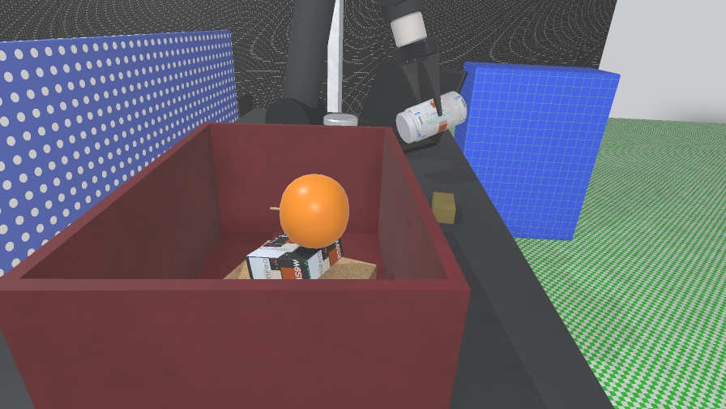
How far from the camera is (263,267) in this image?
0.43m

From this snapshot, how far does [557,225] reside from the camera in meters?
1.95

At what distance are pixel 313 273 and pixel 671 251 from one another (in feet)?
7.10

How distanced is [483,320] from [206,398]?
0.31 metres

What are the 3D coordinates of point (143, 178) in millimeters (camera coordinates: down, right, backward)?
(-23, -197, -358)

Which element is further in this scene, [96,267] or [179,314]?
[96,267]

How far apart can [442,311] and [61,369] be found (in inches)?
8.87

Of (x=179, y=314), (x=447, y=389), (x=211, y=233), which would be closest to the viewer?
(x=179, y=314)

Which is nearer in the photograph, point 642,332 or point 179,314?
point 179,314

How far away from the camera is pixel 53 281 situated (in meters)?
0.22

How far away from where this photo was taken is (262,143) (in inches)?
22.06

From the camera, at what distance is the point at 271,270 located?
43.0cm

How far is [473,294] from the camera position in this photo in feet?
1.65

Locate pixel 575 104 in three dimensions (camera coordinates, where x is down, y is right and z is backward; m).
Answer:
(-0.428, 0.909, -1.710)

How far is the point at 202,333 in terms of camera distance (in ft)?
0.75

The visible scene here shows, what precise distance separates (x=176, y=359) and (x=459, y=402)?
0.808 feet

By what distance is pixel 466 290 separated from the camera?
0.23m

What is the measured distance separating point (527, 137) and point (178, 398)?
70.82 inches

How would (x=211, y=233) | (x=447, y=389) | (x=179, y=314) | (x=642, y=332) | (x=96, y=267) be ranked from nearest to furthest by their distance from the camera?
(x=179, y=314) < (x=447, y=389) < (x=96, y=267) < (x=211, y=233) < (x=642, y=332)

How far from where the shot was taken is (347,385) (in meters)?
0.25

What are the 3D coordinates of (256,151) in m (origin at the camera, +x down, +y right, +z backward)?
(-0.075, -0.150, -0.565)

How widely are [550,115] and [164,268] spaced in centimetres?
173.1
